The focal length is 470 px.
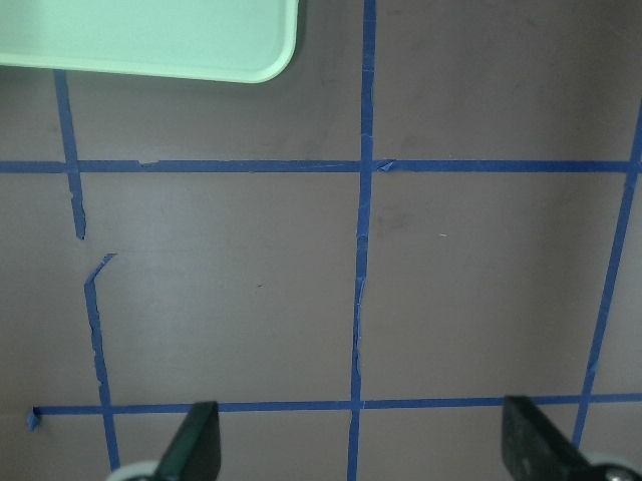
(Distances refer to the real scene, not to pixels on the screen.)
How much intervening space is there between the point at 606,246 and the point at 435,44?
0.805 feet

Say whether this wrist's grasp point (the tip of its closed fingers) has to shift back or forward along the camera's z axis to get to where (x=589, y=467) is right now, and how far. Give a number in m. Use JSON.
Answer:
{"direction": "back", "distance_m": 0.051}

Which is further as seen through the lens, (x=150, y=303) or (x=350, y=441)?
(x=350, y=441)

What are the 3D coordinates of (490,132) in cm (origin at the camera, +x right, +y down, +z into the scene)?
(14.3, -9.3, 39.6)

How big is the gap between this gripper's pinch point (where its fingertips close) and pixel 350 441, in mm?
357

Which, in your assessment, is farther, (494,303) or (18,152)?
(494,303)

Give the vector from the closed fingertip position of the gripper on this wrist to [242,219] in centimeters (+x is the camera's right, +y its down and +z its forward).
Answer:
(-8.2, -7.7, 24.6)

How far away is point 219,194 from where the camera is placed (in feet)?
1.310

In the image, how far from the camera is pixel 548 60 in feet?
1.248

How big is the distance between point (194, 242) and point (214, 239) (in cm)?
1.8

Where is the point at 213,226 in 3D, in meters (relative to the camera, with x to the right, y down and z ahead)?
(-0.095, -0.013, 0.407)

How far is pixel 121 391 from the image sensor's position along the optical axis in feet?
1.483

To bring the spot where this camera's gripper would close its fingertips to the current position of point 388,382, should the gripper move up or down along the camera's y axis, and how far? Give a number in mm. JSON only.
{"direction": "down", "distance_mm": 82}

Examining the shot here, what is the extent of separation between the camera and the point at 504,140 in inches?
15.69

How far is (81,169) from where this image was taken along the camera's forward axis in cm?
38.7

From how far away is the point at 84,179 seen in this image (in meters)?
0.389

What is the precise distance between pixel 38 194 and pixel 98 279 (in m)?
0.086

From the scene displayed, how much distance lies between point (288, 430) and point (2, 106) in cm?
38.8

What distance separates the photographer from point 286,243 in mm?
415

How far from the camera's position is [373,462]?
19.47 inches

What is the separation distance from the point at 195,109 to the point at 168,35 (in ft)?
0.189

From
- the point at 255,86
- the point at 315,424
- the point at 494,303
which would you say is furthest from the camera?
the point at 315,424

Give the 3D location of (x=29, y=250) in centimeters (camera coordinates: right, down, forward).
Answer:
(-25.5, 0.7, 40.5)

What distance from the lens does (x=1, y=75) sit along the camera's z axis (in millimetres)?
361

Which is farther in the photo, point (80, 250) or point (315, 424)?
point (315, 424)

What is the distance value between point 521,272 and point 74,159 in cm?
40.6

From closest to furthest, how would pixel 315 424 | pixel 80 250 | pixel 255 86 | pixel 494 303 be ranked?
pixel 255 86 → pixel 80 250 → pixel 494 303 → pixel 315 424
